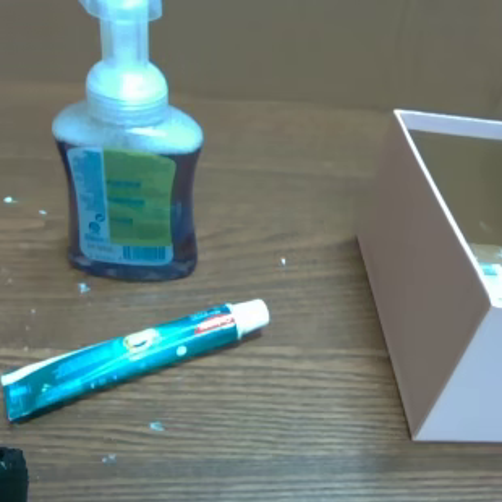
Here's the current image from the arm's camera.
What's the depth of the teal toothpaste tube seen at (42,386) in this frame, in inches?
Roughly 10.4 inches.
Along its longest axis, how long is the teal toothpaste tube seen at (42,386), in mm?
Roughly 146 millimeters.
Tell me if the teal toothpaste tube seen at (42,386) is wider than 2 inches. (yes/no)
No.
